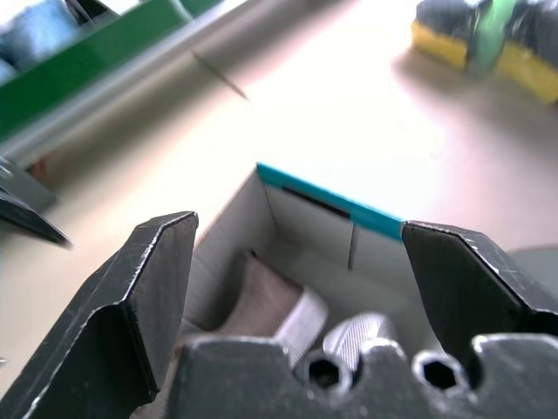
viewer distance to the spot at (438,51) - 13 inches
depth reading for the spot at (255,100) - 14 inches
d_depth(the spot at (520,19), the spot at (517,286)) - 8 inches
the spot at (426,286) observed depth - 4 inches
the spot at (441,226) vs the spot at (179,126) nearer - the spot at (441,226)
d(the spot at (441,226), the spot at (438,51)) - 12 inches
